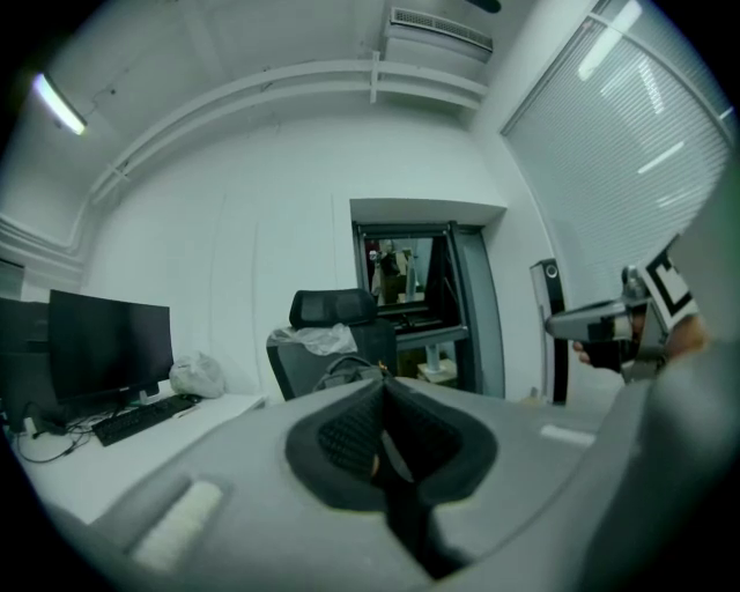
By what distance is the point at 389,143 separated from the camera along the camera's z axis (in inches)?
45.69

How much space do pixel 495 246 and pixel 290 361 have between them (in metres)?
1.763

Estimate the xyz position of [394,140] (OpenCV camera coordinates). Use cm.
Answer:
(14.6, -128.6, 117.6)

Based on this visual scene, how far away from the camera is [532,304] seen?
3.546ft

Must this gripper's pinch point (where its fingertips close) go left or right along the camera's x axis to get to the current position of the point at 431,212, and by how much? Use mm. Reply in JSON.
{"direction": "right", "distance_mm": 416}

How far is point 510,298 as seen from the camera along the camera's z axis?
129.5 centimetres

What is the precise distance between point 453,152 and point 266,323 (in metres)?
1.969

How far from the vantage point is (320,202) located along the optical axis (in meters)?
1.010

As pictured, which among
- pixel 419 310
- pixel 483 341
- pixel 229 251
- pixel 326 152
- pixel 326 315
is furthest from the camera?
pixel 419 310

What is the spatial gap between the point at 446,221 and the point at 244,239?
1549mm

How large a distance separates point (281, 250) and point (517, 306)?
5.900ft

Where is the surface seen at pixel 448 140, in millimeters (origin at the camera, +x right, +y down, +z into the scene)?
(663, -1445, 1255)

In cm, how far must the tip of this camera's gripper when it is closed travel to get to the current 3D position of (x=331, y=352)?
63.2

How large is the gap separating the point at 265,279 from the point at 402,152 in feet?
4.507

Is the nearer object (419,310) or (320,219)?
(320,219)

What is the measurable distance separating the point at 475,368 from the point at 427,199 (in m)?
1.331

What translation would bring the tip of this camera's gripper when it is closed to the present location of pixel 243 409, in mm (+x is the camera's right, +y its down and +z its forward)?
(-641, 496, 504)

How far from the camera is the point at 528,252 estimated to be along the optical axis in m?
1.067

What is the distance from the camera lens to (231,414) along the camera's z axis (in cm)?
55.0

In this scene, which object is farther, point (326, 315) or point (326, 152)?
point (326, 152)

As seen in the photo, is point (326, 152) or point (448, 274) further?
point (448, 274)

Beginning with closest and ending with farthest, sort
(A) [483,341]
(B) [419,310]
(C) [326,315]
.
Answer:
(C) [326,315]
(A) [483,341]
(B) [419,310]

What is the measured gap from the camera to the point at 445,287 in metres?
1.510

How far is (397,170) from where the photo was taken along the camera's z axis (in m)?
1.113

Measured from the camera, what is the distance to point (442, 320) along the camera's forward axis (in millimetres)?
1567

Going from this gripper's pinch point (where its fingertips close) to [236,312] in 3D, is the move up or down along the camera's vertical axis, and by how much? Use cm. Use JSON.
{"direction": "down", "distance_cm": 5.7}

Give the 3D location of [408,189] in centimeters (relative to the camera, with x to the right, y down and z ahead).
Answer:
(21.7, -72.8, 109.1)
